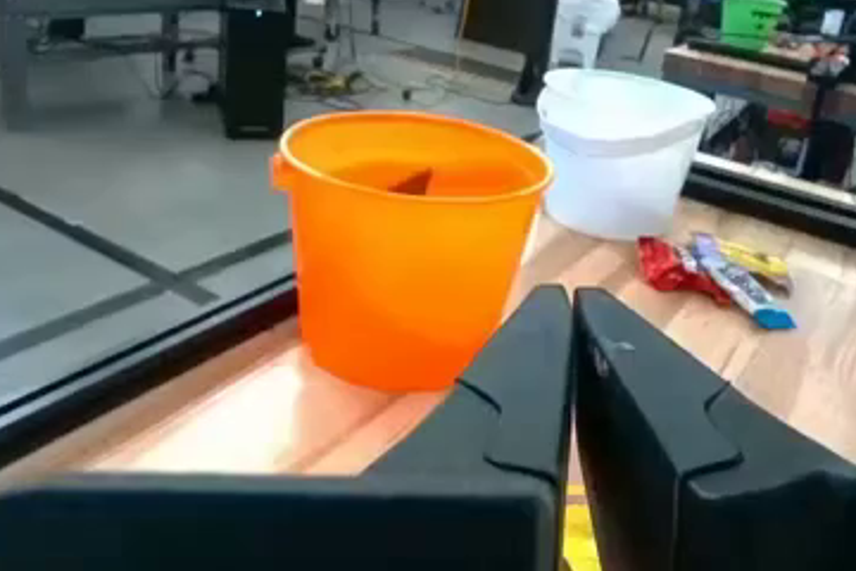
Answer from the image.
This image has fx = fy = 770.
> Would the round orange plastic bucket make it through a 50 millimetres-wide passage?
(A) No
(B) Yes
A
> Find the distance between the round orange plastic bucket and the camera.
(A) 718 millimetres
(B) 371 millimetres
(C) 1388 millimetres
B
